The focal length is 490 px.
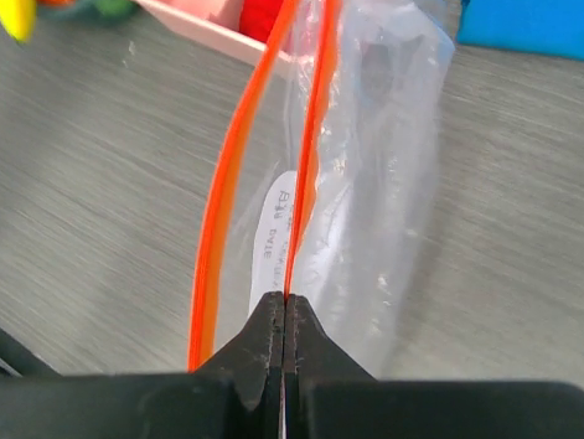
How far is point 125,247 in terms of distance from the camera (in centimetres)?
48.4

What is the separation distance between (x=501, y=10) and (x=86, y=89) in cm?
41.7

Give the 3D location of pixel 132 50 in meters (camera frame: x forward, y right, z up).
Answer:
(0.526, -0.170, 0.179)

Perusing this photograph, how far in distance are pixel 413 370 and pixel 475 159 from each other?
176 millimetres

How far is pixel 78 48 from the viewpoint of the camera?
21.72 inches

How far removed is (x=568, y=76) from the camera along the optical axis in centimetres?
38.0

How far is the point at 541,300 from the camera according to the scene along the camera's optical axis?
35.7 centimetres

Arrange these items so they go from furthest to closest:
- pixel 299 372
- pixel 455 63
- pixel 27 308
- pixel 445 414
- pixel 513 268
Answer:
pixel 27 308 > pixel 455 63 > pixel 513 268 > pixel 299 372 > pixel 445 414

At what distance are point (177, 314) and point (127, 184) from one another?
146mm

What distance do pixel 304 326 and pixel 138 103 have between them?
1.493ft

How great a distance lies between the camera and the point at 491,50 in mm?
403

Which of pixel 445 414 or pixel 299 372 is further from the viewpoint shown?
pixel 299 372

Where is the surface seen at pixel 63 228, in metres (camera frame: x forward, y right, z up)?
(0.513, -0.241, -0.010)

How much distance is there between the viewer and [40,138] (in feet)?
1.794

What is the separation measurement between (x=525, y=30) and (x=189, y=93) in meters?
0.305

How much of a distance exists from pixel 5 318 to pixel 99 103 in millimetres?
253

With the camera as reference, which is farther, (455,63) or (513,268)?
(455,63)

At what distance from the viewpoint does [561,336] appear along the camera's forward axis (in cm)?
34.8

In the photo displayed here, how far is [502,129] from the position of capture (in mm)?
389

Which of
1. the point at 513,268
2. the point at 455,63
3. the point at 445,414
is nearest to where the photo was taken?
the point at 445,414

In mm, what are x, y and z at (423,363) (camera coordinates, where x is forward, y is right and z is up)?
(375, 104, -114)

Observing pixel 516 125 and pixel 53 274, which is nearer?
pixel 516 125

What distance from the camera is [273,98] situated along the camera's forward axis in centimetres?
45.9
